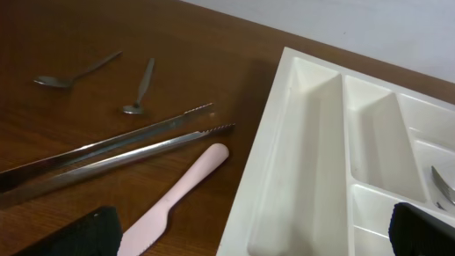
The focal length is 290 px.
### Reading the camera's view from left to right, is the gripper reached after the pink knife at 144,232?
Yes

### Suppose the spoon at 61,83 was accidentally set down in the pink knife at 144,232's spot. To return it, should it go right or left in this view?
Left

